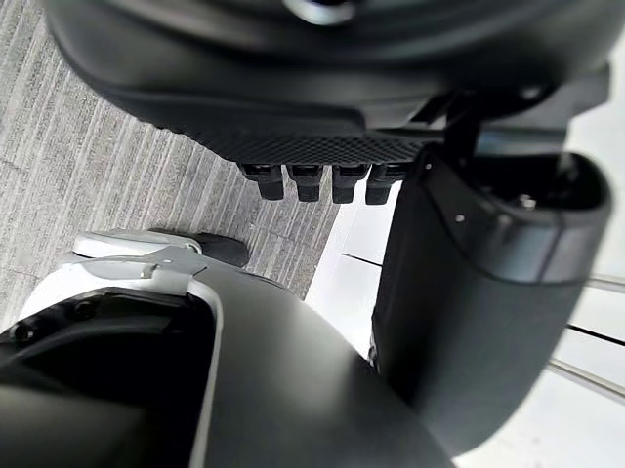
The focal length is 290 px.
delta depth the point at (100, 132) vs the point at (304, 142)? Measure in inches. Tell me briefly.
About 15.6 inches further away.
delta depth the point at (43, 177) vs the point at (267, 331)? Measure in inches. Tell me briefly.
About 15.1 inches further away.
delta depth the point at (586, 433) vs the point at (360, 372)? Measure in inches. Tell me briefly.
About 4.6 inches further away.
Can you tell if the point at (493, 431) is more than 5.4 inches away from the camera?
no
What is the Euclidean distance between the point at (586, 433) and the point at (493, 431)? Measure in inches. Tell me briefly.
Around 7.2 inches.
